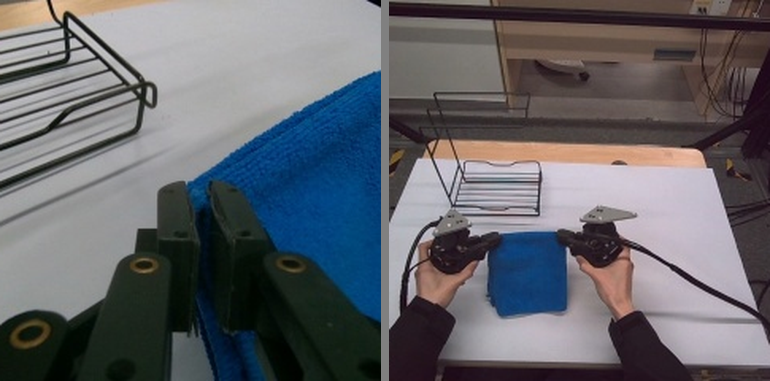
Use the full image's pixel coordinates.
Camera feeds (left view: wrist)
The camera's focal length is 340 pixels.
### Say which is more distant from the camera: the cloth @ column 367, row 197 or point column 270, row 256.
the cloth @ column 367, row 197

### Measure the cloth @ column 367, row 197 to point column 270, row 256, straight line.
9.6 cm

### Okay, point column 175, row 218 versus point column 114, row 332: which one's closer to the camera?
point column 114, row 332

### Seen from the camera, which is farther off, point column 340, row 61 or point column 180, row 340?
point column 340, row 61

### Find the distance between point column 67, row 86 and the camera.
26.8 cm

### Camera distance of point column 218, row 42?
36.1 cm

